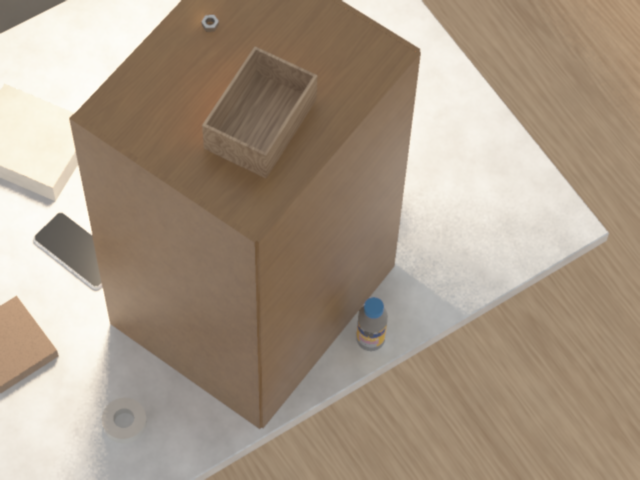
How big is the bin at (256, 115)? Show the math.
Actual size ≈ 14.5 cm
Endpoints: (229, 159), (290, 63)
Size in pixels = √((290 − 229)² + (159 − 63)²) = 114 px
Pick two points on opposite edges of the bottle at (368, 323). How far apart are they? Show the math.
Actual size ≈ 4.3 cm
Endpoints: (358, 322), (386, 325)
Size in pixels = √((386 − 358)² + (325 − 322)²) = 28 px
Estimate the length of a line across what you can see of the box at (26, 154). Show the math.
Actual size ≈ 14.8 cm
Endpoints: (15, 183), (49, 102)
Size in pixels = √((49 − 15)² + (183 − 102)²) = 88 px
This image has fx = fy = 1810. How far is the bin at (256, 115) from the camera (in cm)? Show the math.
Depth = focal length × actual size ÷ size in pixels = 1810 × 14.5 ÷ 114 = 230.2 cm
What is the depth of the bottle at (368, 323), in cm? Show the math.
Depth = focal length × actual size ÷ size in pixels = 1810 × 4.3 ÷ 28 = 278.0 cm
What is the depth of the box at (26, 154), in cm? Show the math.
Depth = focal length × actual size ÷ size in pixels = 1810 × 14.8 ÷ 88 = 304.4 cm
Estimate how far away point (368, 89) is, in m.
2.331
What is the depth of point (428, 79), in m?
3.074
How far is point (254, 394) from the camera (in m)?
2.664
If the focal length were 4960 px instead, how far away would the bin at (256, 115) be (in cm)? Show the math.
Depth = focal length × actual size ÷ size in pixels = 4960 × 14.5 ÷ 114 = 630.9 cm
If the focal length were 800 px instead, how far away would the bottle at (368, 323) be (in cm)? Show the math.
Depth = focal length × actual size ÷ size in pixels = 800 × 4.3 ÷ 28 = 122.9 cm
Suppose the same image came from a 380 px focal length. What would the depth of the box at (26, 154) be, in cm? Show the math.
Depth = focal length × actual size ÷ size in pixels = 380 × 14.8 ÷ 88 = 63.9 cm
